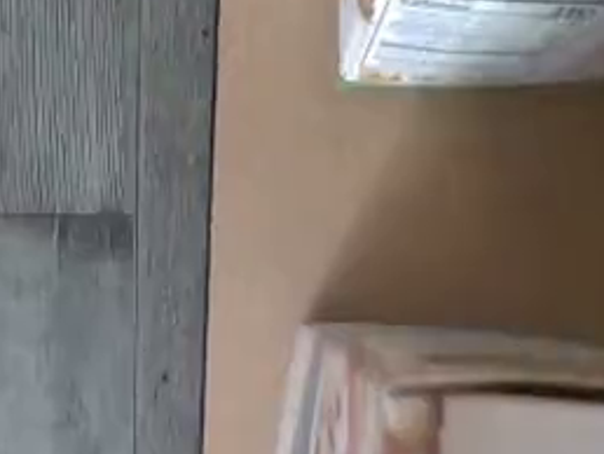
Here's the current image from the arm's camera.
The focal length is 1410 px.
Query: Find the depth of the spot at <136, 296>. Answer in inches.
Result: 16.0 inches
Query: How far is the spot at <333, 104> to the spot at <230, 317>? Answer in inches.
Result: 2.2 inches
Query: Camera distance of the spot at <413, 291>? Answer in inches.
Result: 12.9 inches
Query: Judge whether the spot at <588, 94> lies more than 9 inches away from the camera. Reply YES or NO.
Result: YES
Query: The spot at <408, 370> — depth? Answer in inches.
Result: 5.4 inches
Query: I'd like the distance from the camera to the spot at <525, 242>. Answer in inches.
Result: 12.9 inches
Query: How far is the spot at <413, 291> from the spot at <525, 242>? Answer in inches.
Result: 1.1 inches
